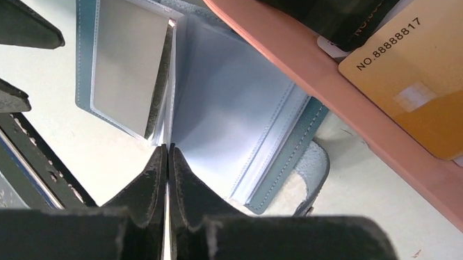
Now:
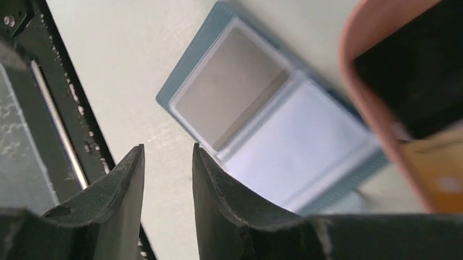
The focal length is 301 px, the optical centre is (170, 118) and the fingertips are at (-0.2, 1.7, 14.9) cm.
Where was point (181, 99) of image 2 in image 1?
[95, 95]
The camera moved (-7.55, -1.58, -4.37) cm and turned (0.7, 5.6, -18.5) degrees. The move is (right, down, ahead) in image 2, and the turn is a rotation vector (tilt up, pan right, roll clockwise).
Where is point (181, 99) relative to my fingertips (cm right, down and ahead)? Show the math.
Same point in image 1: (95, 95)
Lens distortion: small
Without the rotation = (95, 95) rotated by (-0.7, -5.6, 18.5) degrees = (75, 70)
Shift in x = 75 − 181 = -106 px
Pixels from centre = 75 − 170 = -95 px
Depth = (focal length × move right − pixels from centre × move ahead) / shift = (301 × (-7.55) − (-95) × (-4.37)) / (-106) = (-2272.55 − 415.15) / (-106) = -2687.7 / (-106) = 25.4 cm
Right of the camera = (x − centre x) × depth / focal length = (181 − 170) × 25.4 / 301 = 0.9 cm
Down from the camera = (y − centre y) × depth / focal length = (99 − 118) × 25.4 / 301 = -1.6 cm
From the fingertips = (right, down, depth) − fingertips = (0.9, -1.6, 25.4) − (-0.2, 1.7, 14.9) = (1.1, -3.3, 10.5) cm
Between the fingers? no
